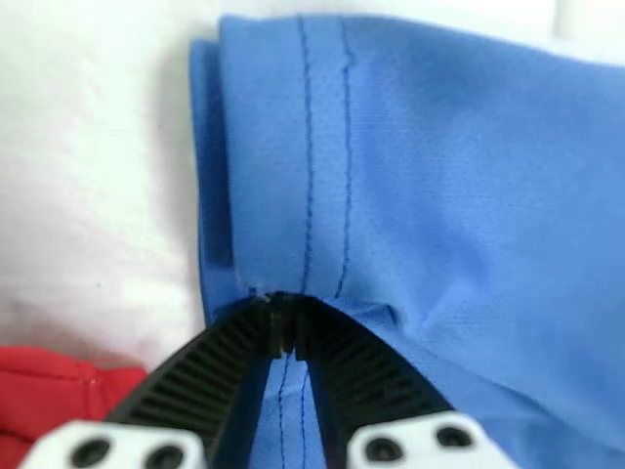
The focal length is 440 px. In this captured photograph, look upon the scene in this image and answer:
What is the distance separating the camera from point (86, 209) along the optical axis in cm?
11.7

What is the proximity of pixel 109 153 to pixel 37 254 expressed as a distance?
0.039 m

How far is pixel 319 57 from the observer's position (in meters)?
0.102

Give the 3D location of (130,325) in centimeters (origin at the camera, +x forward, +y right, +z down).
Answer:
(13.8, -5.7, 2.8)

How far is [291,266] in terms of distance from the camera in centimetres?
11.8

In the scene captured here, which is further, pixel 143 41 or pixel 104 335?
pixel 104 335

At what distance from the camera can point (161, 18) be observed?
9.8 centimetres

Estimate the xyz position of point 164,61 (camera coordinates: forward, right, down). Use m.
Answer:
(0.101, -0.034, -0.040)

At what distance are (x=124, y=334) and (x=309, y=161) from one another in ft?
0.277

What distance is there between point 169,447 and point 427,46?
0.336ft

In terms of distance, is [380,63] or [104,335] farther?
[104,335]

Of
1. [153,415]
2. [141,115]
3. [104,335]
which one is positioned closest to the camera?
[153,415]

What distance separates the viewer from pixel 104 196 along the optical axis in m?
0.116

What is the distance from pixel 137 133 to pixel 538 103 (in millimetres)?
106

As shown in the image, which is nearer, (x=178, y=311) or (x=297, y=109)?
(x=297, y=109)

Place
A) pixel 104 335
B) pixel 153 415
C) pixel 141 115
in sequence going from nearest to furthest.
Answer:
pixel 153 415, pixel 141 115, pixel 104 335

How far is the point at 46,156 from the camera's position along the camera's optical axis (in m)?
0.110

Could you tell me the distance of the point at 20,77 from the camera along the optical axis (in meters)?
0.101

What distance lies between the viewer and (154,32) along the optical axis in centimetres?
9.9

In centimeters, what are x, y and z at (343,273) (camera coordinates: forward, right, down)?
(12.0, 0.8, 1.0)

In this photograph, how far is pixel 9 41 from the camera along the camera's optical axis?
0.318 ft
